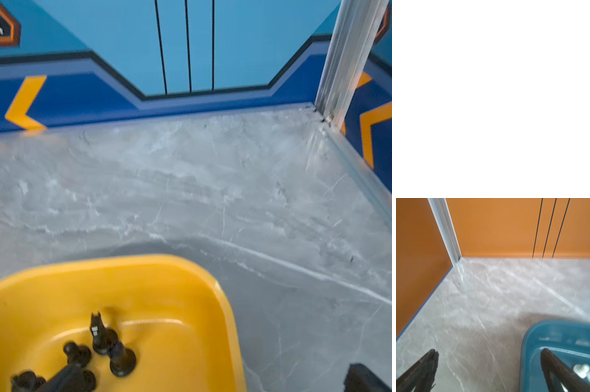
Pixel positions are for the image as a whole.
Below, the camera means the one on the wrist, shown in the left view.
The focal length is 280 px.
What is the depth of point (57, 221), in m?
0.288
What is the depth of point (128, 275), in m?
0.186
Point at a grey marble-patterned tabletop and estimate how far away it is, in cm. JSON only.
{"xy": [169, 184], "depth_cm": 32.3}
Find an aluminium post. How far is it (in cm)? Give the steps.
Pixel: (354, 43)
Endpoints: (331, 40), (368, 54)
Size in pixels = sqrt((368 - 331)**2 + (54 - 40)**2) = 40 px
True size ~ 5.6 cm
Distance = focal length * true size / size in pixels = 280 * 5.6 / 40 = 39.2 cm
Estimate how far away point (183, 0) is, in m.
0.349
